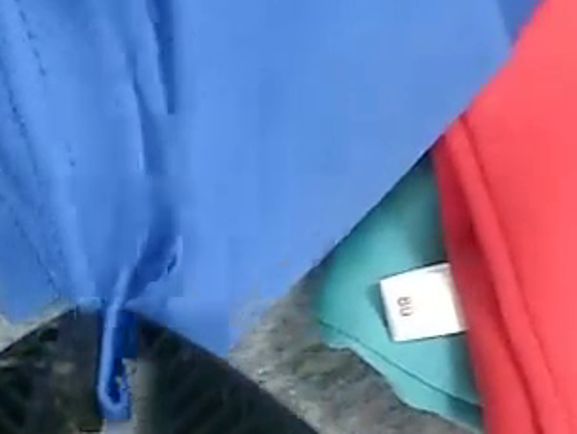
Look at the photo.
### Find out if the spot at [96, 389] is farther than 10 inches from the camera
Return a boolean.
false

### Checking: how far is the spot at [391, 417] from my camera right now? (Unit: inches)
9.1 inches

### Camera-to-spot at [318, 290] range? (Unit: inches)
7.7 inches

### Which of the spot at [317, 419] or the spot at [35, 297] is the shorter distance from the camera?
the spot at [35, 297]

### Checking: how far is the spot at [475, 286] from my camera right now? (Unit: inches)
7.0 inches

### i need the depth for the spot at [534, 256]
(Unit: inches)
6.7 inches

